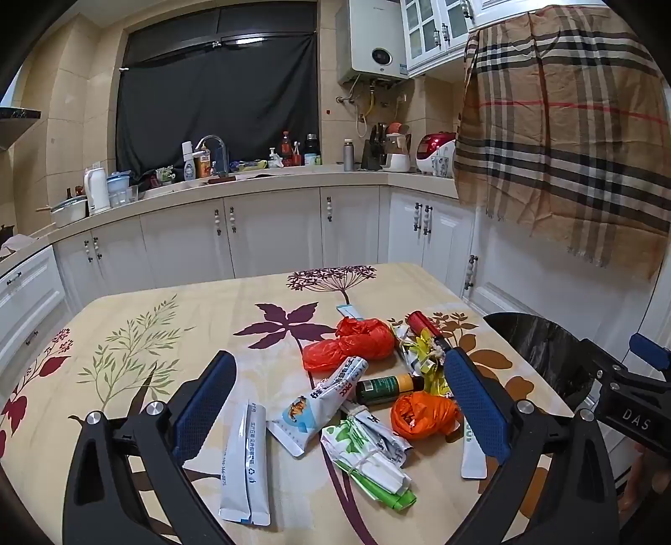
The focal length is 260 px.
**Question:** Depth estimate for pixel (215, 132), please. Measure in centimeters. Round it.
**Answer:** ~135 cm

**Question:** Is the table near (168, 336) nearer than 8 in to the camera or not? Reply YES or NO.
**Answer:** NO

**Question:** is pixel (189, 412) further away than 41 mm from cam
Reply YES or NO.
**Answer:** YES

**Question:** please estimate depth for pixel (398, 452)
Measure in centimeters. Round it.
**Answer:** ~16 cm

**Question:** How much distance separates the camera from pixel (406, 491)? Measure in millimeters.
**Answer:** ~131 mm

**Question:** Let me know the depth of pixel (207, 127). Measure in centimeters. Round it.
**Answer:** ~132 cm

